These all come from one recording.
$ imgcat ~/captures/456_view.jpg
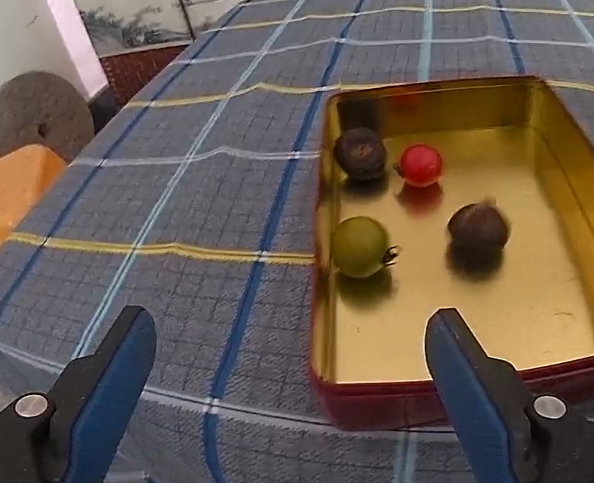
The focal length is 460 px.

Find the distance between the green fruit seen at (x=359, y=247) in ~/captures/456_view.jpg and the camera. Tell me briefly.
257 millimetres.
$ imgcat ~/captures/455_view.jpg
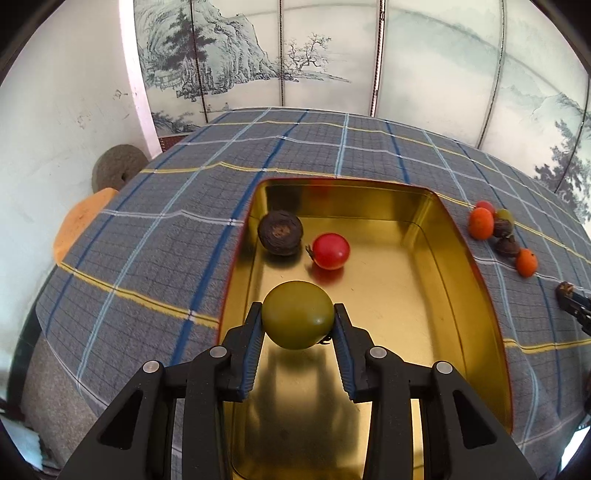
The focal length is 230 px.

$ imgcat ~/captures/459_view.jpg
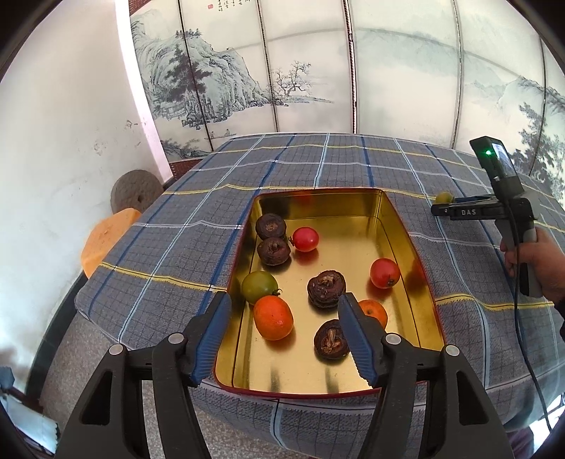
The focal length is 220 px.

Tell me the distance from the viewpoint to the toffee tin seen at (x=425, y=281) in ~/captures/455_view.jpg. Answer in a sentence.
I'd estimate 184 millimetres.
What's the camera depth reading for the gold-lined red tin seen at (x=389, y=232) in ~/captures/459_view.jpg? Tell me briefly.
254 millimetres or so.
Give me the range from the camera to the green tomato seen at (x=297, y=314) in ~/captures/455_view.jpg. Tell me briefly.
99 millimetres, roughly.
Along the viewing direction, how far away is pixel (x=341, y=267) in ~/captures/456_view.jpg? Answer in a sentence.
That's 265 millimetres.
